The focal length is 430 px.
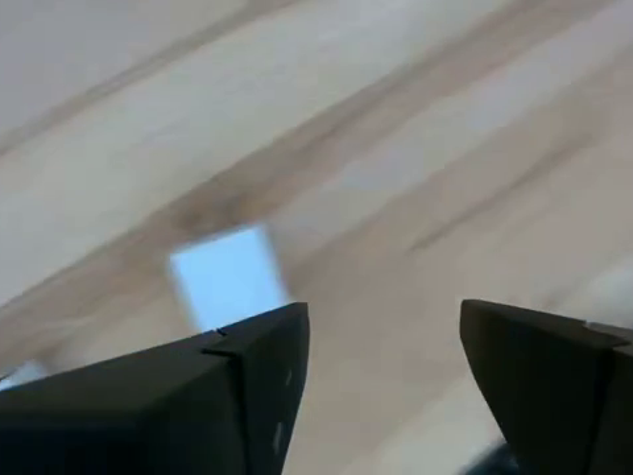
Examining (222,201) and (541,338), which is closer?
(541,338)

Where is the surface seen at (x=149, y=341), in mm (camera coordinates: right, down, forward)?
(-65, 41, 171)

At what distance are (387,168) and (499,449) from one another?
158 mm

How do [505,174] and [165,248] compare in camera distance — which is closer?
[165,248]

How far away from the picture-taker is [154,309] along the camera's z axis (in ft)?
0.556

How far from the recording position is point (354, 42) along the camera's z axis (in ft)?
0.558

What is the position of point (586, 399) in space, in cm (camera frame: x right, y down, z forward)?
(4.1, 2.5, 6.2)

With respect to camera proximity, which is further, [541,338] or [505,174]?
[505,174]

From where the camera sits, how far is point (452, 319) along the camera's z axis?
0.198 m

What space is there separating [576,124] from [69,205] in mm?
221

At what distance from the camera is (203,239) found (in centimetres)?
16.9

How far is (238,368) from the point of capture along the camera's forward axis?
0.205 ft

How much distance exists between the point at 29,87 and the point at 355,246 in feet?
0.429

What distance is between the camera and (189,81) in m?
0.160

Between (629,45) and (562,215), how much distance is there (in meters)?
0.088

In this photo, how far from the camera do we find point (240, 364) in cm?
6.3

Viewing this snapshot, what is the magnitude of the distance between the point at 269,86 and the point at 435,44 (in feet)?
0.239

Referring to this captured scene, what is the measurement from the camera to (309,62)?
168mm

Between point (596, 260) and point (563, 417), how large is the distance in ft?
0.584

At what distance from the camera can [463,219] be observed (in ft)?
0.628

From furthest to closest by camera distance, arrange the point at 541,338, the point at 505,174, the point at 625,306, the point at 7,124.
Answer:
the point at 625,306
the point at 505,174
the point at 7,124
the point at 541,338

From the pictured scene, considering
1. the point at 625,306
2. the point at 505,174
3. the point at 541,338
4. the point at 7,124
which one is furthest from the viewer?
the point at 625,306

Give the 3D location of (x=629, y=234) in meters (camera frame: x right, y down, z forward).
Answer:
(0.164, -0.002, 0.213)
